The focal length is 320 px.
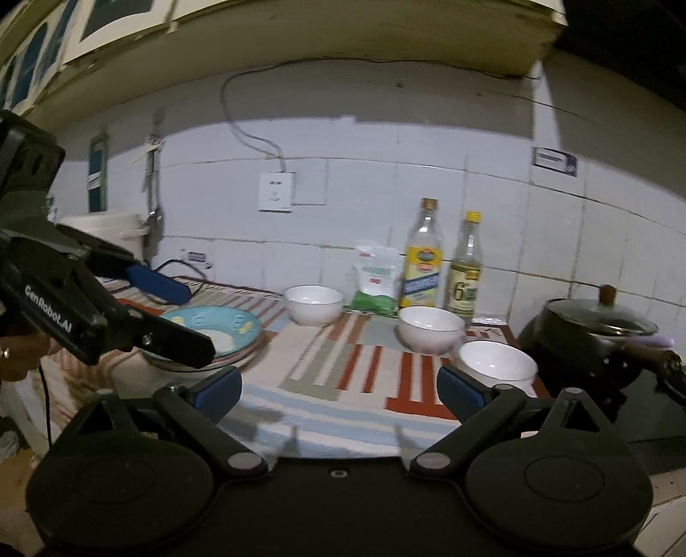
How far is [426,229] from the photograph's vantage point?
0.621 meters

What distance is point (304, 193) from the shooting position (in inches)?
27.58

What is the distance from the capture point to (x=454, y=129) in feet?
1.915

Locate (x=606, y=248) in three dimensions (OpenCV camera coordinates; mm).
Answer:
(638, -117, 561)

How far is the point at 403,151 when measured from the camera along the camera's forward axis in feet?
2.049

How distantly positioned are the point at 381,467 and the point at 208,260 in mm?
846

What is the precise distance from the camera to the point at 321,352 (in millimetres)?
517

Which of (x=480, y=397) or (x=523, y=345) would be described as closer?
(x=480, y=397)

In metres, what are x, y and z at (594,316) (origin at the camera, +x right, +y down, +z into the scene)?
(0.440, 0.033, 0.423)

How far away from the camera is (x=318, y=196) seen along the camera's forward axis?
0.696 m

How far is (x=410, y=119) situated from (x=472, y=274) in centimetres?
35.5

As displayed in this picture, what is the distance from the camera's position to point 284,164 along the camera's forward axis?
2.266 feet

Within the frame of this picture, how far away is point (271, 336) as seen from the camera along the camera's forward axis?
1.823 feet

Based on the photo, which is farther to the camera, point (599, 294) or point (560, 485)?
point (599, 294)

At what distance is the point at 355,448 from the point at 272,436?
9.1 cm

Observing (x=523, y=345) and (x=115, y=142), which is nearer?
(x=523, y=345)

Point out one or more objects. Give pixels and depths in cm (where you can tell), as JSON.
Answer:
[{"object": "light-blue patterned plate", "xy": [214, 334]}, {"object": "wall socket", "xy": [277, 191], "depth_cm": 70.9}, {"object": "black lidded pot", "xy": [595, 337], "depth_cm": 38.6}]

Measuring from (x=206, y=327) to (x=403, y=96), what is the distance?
2.018 feet
